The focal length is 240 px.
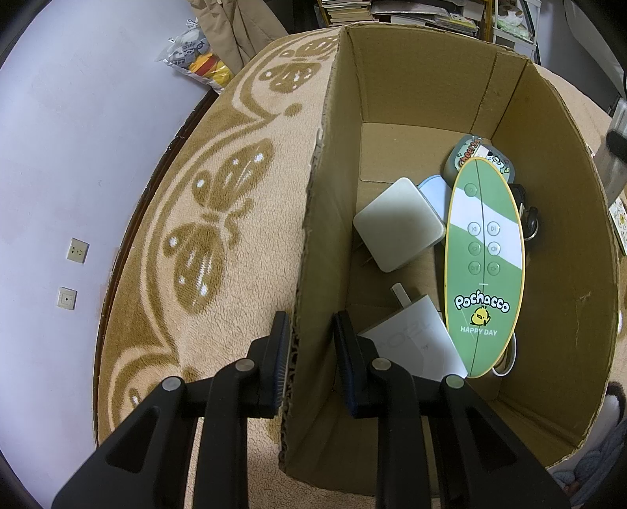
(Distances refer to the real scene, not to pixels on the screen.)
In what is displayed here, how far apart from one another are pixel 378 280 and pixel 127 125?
1.074m

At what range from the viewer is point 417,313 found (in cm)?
13.1

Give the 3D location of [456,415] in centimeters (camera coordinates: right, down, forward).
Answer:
(4.1, 4.6, 4.9)

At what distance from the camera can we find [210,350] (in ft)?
0.640

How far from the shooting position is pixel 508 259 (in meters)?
0.110

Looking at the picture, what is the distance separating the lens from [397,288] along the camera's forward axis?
0.143 m

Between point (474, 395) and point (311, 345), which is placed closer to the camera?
point (474, 395)

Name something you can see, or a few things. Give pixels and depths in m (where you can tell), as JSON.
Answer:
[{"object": "grey case", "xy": [471, 153]}, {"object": "green oval Pochacco panel", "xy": [485, 267], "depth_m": 0.121}, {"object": "white square adapter", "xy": [397, 232], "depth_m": 0.145}, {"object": "flat white box", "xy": [412, 342], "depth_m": 0.127}, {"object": "wall", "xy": [77, 157]}, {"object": "beige patterned rug", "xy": [219, 235], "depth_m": 0.228}]

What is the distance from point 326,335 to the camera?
109mm

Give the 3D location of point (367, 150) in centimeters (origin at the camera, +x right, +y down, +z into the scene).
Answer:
(4.7, -9.1, 19.7)

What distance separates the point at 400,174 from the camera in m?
0.184

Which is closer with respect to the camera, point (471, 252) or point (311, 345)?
point (311, 345)

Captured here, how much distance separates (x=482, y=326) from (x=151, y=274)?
33.1cm

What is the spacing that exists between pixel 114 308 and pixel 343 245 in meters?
0.340

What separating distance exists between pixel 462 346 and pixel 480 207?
3.61 inches

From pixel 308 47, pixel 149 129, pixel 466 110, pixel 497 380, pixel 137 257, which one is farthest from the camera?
pixel 149 129

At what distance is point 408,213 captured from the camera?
0.139 m

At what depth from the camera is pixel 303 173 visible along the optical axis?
0.717 ft
